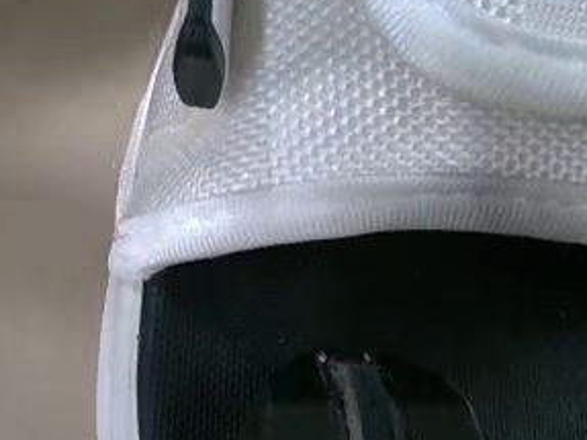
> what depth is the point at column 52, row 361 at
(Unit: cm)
10.2 centimeters from the camera.
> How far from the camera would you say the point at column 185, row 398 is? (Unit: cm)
Approximately 9.8 centimeters.
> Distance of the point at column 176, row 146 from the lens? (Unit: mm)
The point at column 176, row 146 sits about 101 millimeters away.
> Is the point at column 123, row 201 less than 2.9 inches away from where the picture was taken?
no
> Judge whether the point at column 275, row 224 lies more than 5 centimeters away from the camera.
yes
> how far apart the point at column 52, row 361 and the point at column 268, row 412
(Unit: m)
Somewhere around 0.043 meters.
